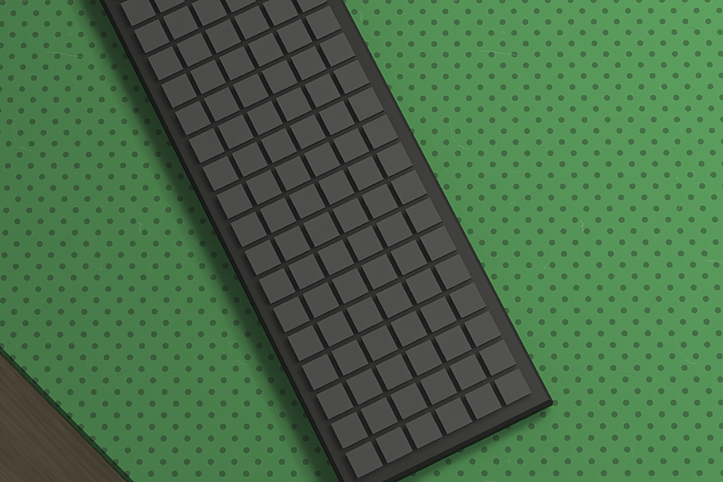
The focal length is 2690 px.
> How far off is pixel 415,160 from whoever took this picture?
a) 0.94 m
b) 1.58 m
c) 0.56 m
b
> Find the distance between pixel 375,248 and the keyboard at pixel 334,228.
0.03 m
> Not the pixel distance, the real one: how far is pixel 214,453 from pixel 415,160?
a) 0.21 m
b) 0.44 m
c) 0.10 m
a
> Taking depth into account, what's the distance between pixel 500,327 and pixel 465,43?
a) 0.08 m
b) 0.18 m
c) 0.12 m
d) 0.27 m
b
> Tell me how far it is between pixel 486,433 and pixel 571,282.
a) 0.06 m
b) 0.11 m
b
> What's the camera's distance to the keyboard at pixel 334,228?
a) 0.81 m
b) 1.57 m
b
> Range to pixel 500,327?
a) 1.56 m
b) 5.17 m
c) 2.32 m
d) 3.46 m
a
> distance from camera to pixel 571,282?
a) 1.58 m
b) 2.59 m
a
